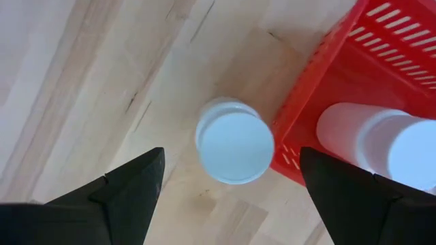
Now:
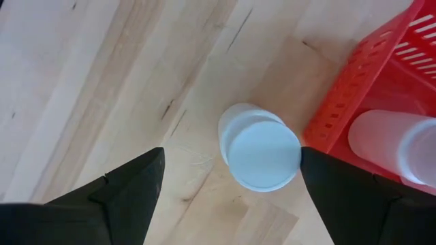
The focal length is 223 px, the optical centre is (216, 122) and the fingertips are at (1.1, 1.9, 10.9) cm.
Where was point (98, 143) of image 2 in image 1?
[62, 135]
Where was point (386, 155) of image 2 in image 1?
[346, 146]
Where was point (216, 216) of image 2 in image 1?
[184, 210]
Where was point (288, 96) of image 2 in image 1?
[254, 87]
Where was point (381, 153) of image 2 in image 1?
[343, 144]
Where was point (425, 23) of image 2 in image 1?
[384, 12]
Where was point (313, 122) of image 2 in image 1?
[279, 112]
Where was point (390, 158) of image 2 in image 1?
[350, 148]
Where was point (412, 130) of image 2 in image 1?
[371, 121]
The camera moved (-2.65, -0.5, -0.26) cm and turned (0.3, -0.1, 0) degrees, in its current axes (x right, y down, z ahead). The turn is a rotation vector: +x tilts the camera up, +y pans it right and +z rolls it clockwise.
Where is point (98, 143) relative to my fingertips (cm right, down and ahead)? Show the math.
In image 1: (62, 135)
Lens distortion: small
Corrected for the turn = (62, 135) rotated by (-0.3, 0.1, 0) degrees = (63, 136)
Shift in x = 63 - 98 = -35 px
Pixels from centre = 63 - 216 = -153 px
Depth = (focal length * move right - pixels from centre * move ahead) / shift = (223 * (-2.65) - (-153) * (-0.26)) / (-35) = (-590.95 - 39.78) / (-35) = -630.73 / (-35) = 18.0 cm
Right of the camera = (x - centre x) * depth / focal length = (98 - 216) * 18.0 / 223 = -9.5 cm
Down from the camera = (y - centre y) * depth / focal length = (143 - 122) * 18.0 / 223 = 1.7 cm
From the fingertips = (right, down, depth) - fingertips = (-9.5, 1.7, 18.0) - (1.1, 1.9, 10.9) = (-10.6, -0.2, 7.1) cm
Is that point where the fingertips would close? no
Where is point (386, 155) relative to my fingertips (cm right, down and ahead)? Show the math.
In image 1: (346, 146)
Lens distortion: small
Corrected for the turn = (346, 146) rotated by (-0.3, 0.1, 0) degrees = (347, 147)
Shift in x = 347 - 386 = -39 px
Pixels from centre = 347 - 216 = 131 px
Depth = (focal length * move right - pixels from centre * move ahead) / shift = (223 * (-2.65) - 131 * (-0.26)) / (-39) = (-590.95 - (-34.06)) / (-39) = -556.89 / (-39) = 14.3 cm
Right of the camera ~ 11.1 cm
Down from the camera ~ 2.2 cm
From the fingertips = (right, down, depth) - fingertips = (11.1, 2.2, 14.3) - (1.1, 1.9, 10.9) = (10.0, 0.3, 3.4) cm
Is that point where the fingertips would close? no
